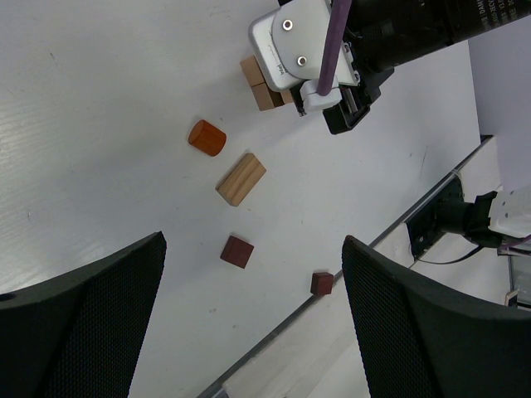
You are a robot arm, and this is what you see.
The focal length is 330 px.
> Ignore everything else; how wide is the reddish-brown block at (236,252)? [centimeters] Tell me briefly.
Close to 3.3 centimetres.
